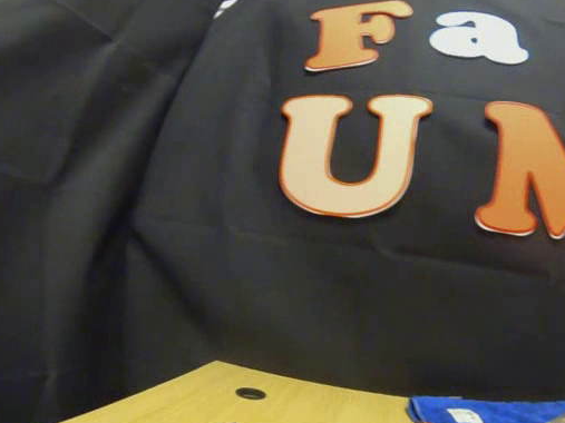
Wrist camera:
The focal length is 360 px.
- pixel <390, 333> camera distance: 60.8 cm
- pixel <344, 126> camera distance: 70.4 cm
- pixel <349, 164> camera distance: 68.6 cm
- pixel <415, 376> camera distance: 58.1 cm
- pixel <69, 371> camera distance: 54.0 cm
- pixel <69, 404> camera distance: 51.7 cm
